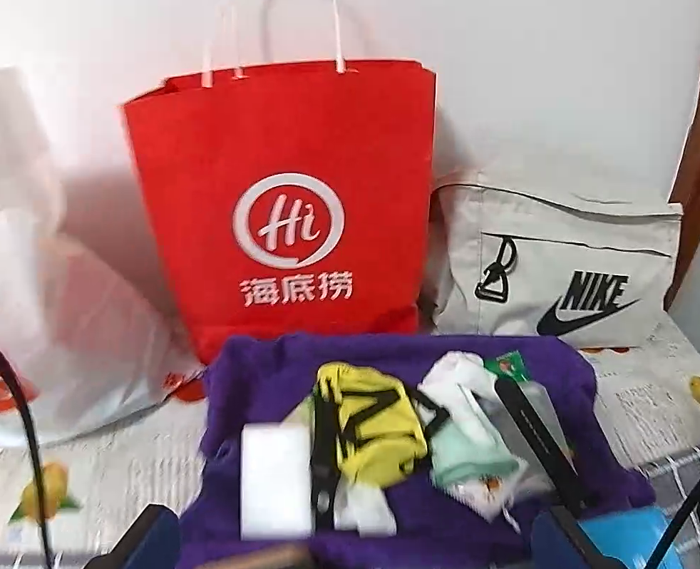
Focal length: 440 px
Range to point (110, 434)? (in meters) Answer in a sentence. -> Seen from the camera, point (110, 434) lies at a depth of 0.356 m.
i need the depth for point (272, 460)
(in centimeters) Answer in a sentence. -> The distance between the lens and point (272, 460) is 28.0 cm.
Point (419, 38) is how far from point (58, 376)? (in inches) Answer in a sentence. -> A straight line from point (58, 376) to point (419, 38) would be 17.8 in long.
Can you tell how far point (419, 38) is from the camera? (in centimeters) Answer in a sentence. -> In camera coordinates, point (419, 38) has a depth of 40.1 cm.
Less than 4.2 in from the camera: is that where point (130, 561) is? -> Yes
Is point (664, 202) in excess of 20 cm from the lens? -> Yes
